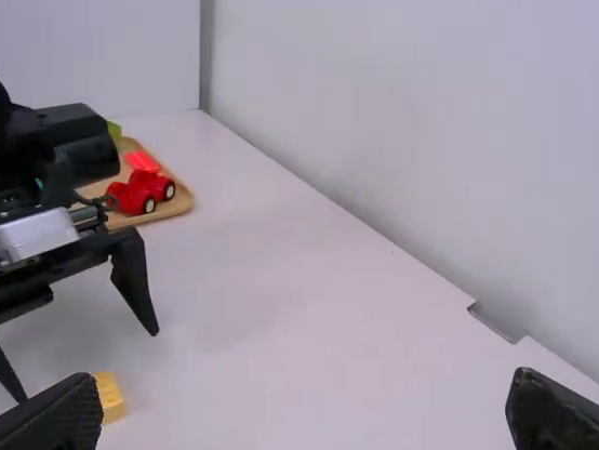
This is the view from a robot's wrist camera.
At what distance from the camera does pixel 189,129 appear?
33.6 inches
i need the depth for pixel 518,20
17.3 inches
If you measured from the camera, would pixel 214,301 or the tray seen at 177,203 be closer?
pixel 214,301
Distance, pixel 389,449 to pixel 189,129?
27.6 inches
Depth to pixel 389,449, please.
13.3 inches
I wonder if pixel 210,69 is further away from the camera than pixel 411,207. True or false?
true
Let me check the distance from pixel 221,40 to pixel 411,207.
21.5 inches
